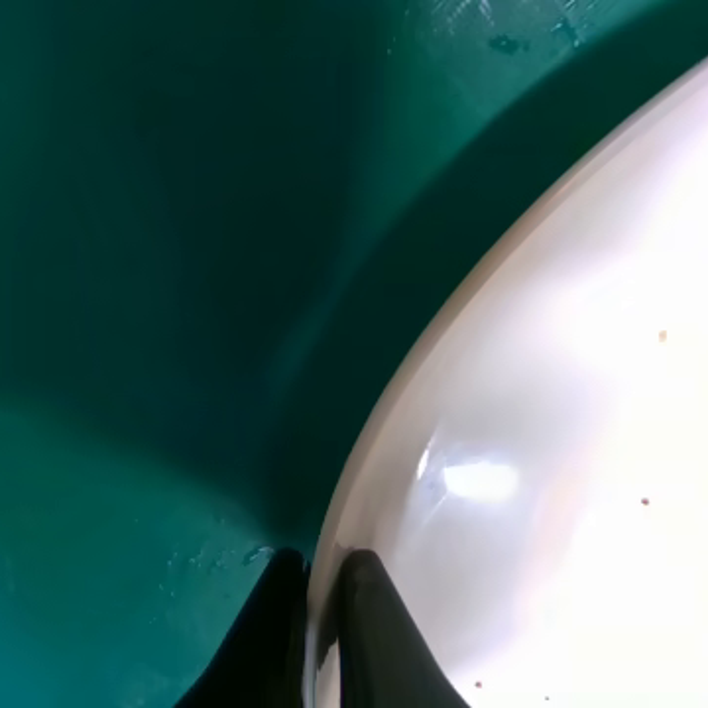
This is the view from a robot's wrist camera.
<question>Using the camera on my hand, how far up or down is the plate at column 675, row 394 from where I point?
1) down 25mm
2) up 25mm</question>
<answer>2)</answer>
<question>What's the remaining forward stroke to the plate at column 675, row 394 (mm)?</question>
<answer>12mm.</answer>
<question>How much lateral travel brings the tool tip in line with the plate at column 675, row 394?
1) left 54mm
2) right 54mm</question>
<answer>2)</answer>
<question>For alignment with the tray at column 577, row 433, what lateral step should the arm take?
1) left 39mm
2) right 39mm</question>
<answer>2)</answer>
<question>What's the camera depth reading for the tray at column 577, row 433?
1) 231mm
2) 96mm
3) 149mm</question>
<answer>2)</answer>
